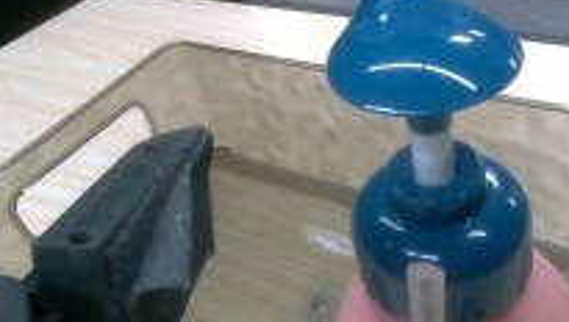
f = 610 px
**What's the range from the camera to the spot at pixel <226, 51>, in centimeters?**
32 cm, roughly.

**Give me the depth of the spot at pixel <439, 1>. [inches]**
Somewhere near 4 in.

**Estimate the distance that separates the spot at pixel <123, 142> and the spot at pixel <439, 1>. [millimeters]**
Somewhere around 336 mm.

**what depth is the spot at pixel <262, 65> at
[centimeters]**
Approximately 31 cm.

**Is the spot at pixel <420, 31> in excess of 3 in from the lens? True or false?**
True

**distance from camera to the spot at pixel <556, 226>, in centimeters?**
The spot at pixel <556, 226> sits about 26 cm away.

